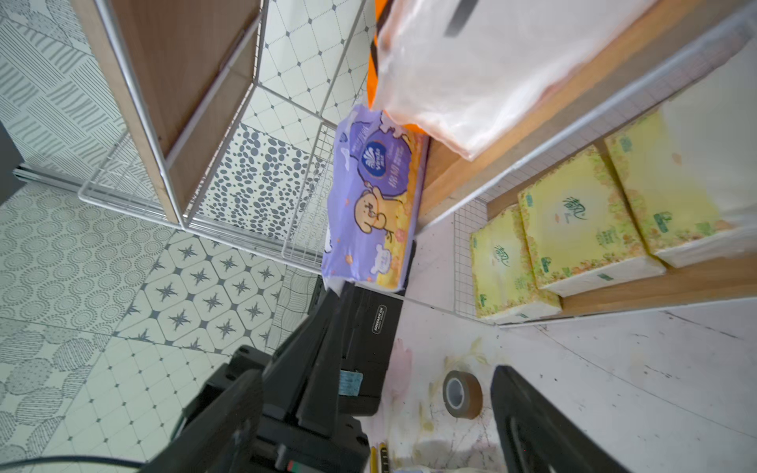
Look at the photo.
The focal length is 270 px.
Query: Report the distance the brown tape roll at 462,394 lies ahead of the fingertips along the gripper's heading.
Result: ~18.1 centimeters
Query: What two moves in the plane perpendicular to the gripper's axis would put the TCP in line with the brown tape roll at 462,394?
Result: 12.3 centimeters right, 27.7 centimeters down
